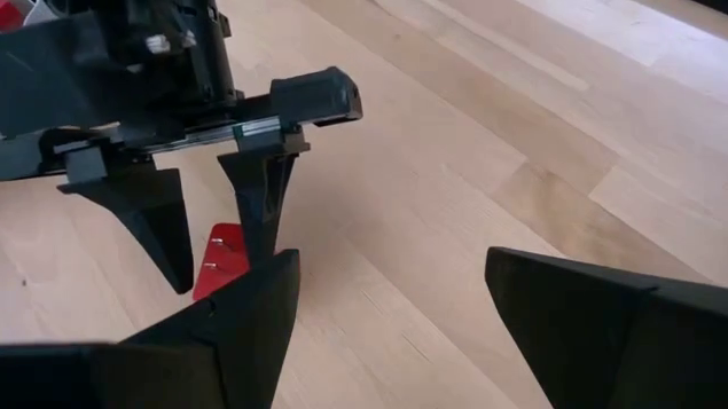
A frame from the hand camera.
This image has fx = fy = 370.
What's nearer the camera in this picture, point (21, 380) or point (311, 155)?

point (21, 380)

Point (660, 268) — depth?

~23.6 cm

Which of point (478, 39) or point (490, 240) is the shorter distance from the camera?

point (490, 240)

